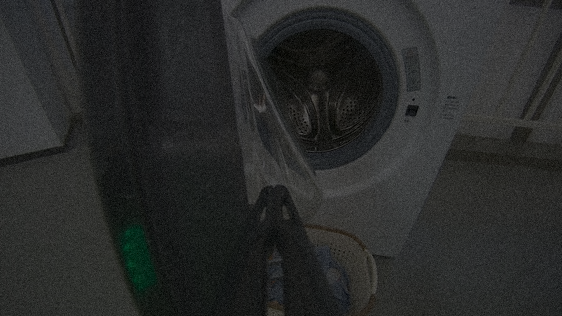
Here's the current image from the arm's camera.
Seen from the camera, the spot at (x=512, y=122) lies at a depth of 45.3 in.
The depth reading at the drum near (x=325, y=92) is 29.3 in.
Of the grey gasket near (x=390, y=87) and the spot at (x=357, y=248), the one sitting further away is the spot at (x=357, y=248).
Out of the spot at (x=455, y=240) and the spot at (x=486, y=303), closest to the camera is the spot at (x=486, y=303).
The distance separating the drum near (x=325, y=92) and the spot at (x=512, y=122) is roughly 47.9 in.
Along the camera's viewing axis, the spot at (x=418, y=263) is 24.6 in out.
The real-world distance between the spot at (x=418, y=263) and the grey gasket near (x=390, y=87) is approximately 21.0 in.
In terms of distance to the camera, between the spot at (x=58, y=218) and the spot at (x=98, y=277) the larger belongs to the spot at (x=58, y=218).
